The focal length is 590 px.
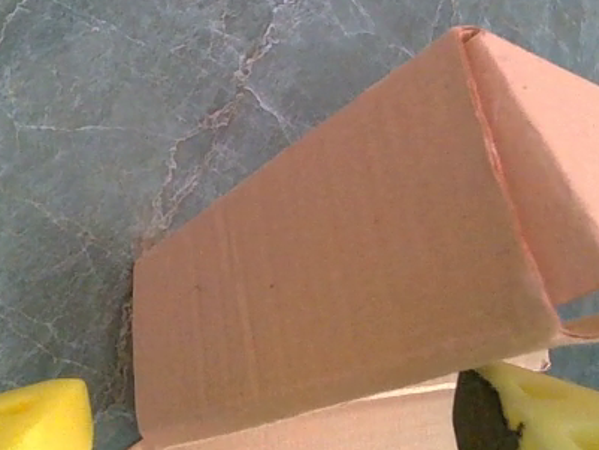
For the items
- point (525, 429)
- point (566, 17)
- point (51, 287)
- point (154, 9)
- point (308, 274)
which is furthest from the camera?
point (566, 17)

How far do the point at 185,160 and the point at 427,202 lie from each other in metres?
0.10

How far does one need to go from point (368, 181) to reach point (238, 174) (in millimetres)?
91

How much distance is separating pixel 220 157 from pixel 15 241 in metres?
0.06

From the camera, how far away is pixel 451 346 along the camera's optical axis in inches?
2.93

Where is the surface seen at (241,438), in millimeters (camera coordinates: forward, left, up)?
(163, 16, -57)

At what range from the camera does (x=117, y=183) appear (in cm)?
14.7

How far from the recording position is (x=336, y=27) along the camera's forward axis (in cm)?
21.3

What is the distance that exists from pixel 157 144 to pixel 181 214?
0.066 feet

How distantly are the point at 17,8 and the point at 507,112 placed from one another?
119mm

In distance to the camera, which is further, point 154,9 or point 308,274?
point 154,9

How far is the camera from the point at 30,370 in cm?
12.8

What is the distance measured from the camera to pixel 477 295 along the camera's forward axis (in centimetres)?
7.3

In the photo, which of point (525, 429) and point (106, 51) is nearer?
point (525, 429)

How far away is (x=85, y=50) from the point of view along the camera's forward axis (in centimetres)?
14.5

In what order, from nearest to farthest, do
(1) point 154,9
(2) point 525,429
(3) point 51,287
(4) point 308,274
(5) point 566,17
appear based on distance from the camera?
(2) point 525,429 < (4) point 308,274 < (3) point 51,287 < (1) point 154,9 < (5) point 566,17

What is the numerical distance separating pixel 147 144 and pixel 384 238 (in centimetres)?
9.0

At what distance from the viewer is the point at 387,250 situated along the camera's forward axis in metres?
0.08

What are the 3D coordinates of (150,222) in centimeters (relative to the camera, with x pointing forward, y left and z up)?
(15.2, 3.9, 0.1)

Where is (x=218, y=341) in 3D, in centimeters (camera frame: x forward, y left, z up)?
(11.3, 1.5, -2.2)

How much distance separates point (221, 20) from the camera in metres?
0.18

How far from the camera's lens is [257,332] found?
0.10 meters

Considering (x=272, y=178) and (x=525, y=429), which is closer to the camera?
(x=525, y=429)
